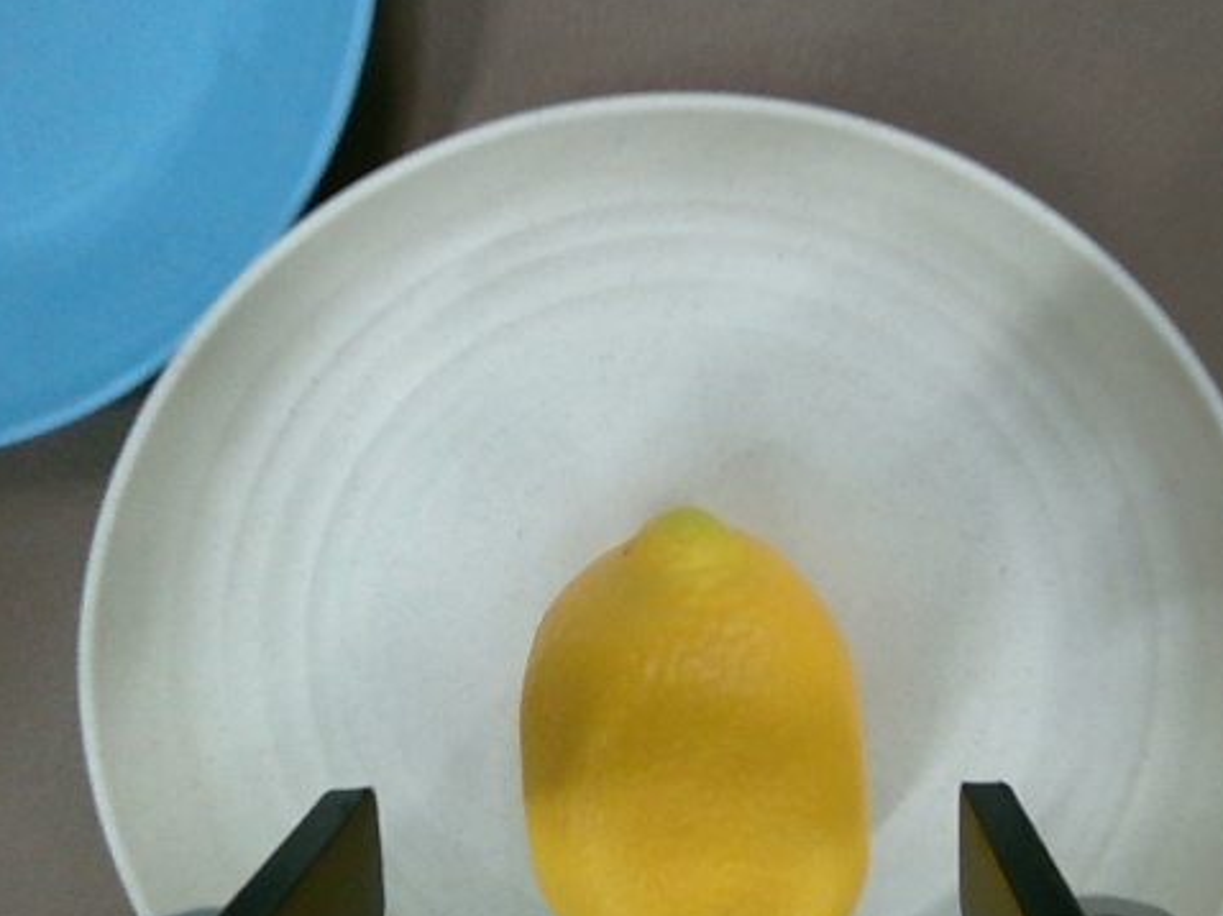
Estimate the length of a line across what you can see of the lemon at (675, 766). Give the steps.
True span ≈ 6.2 cm
Edge pixels: (522, 779), (864, 752)
Span in pixels = √((864 - 522)² + (779 - 752)²) = 343 px
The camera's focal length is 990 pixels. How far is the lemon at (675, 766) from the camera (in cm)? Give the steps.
Distance = focal length · true span / span in pixels = 990 · 6.2 / 343 = 17.9 cm
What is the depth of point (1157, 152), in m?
0.196
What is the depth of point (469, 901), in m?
0.208
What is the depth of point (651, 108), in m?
0.159
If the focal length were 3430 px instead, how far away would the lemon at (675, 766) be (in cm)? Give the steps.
Distance = focal length · true span / span in pixels = 3430 · 6.2 / 343 = 62.0 cm
